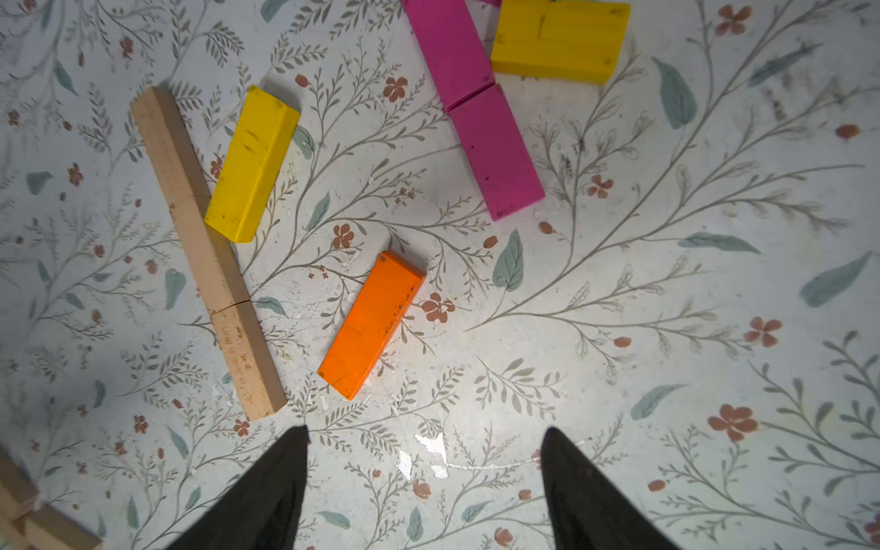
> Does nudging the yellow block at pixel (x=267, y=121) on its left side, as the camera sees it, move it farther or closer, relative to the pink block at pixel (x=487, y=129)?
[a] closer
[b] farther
[a] closer
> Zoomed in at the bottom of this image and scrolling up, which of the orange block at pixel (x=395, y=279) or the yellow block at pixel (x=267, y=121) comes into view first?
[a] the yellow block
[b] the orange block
[b] the orange block
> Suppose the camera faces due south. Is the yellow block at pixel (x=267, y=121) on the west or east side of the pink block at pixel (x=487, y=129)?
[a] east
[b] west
[a] east
